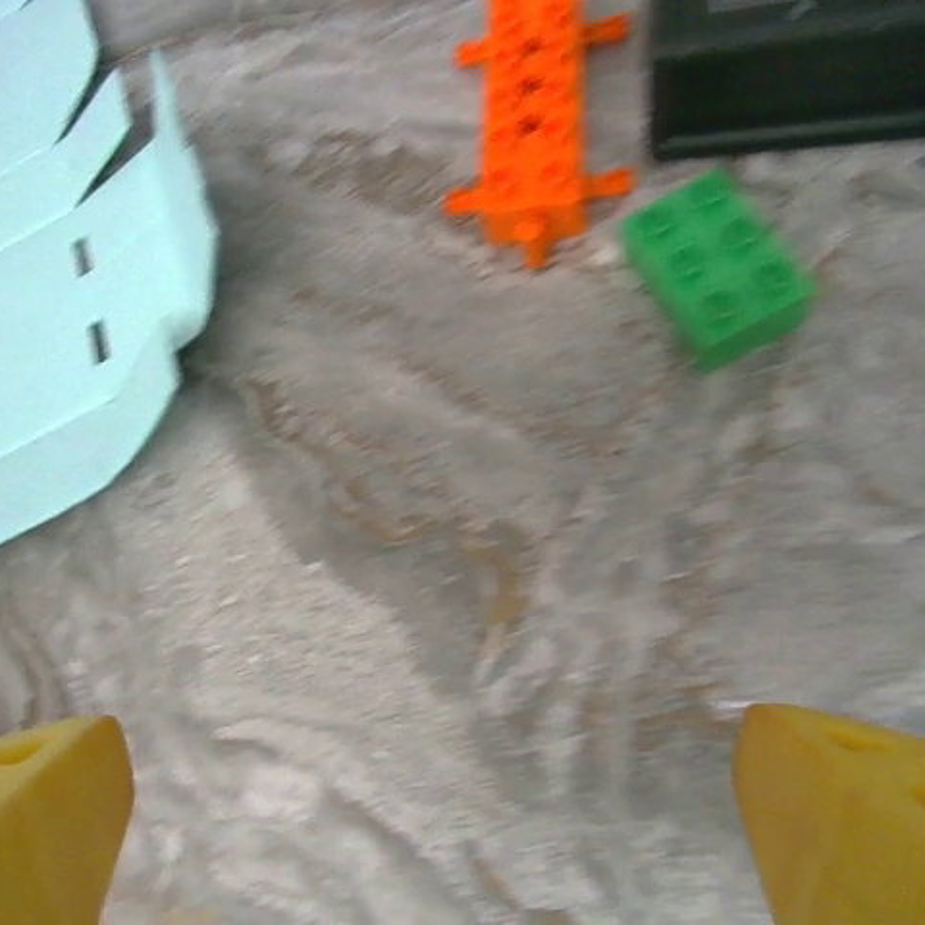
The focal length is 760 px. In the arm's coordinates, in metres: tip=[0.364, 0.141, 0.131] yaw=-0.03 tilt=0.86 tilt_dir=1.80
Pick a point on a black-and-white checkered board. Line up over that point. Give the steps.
Black-and-white checkered board: at (846, 78)
Where the gripper would land: (558, 754)
Error right in the picture ≈ 0.098 m
Error up in the picture ≈ 0.172 m
Picture right, in the arm's axes = (cos(yaw), sin(yaw)) = (cos(-0.03), sin(-0.03)) = (1.000, -0.030)
Picture up, in the arm's axes = (-sin(yaw), cos(yaw)) = (0.030, 1.000)
Move = error right × picture right + error up × picture up = 0.098 × (1.000, -0.030) + 0.172 × (0.030, 1.000) = (0.103, 0.169) m
New position = tip + move = (0.364, 0.141) + (0.103, 0.169) = (0.467, 0.310) m
Distance to move = √(0.103² + 0.169²) = 0.198 m
Already lined up (within 0.02 m)? 0.198 ≥ 0.02, so no
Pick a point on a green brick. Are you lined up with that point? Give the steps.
Green brick: at (717, 264)
Where the gripper would land: (558, 754)
Error right in the picture ≈ 0.056 m
Error up in the picture ≈ 0.123 m
Picture right, in the arm's axes = (cos(yaw), sin(yaw)) = (cos(-0.03), sin(-0.03)) = (1.000, -0.030)
Picture up, in the arm's axes = (-sin(yaw), cos(yaw)) = (0.030, 1.000)
Move = error right × picture right + error up × picture up = 0.056 × (1.000, -0.030) + 0.123 × (0.030, 1.000) = (0.060, 0.121) m
New position = tip + move = (0.364, 0.141) + (0.060, 0.121) = (0.424, 0.262) m
Distance to move = √(0.060² + 0.121²) = 0.135 m
Lined up (within 0.02 m)? 0.135 ≥ 0.02, so no
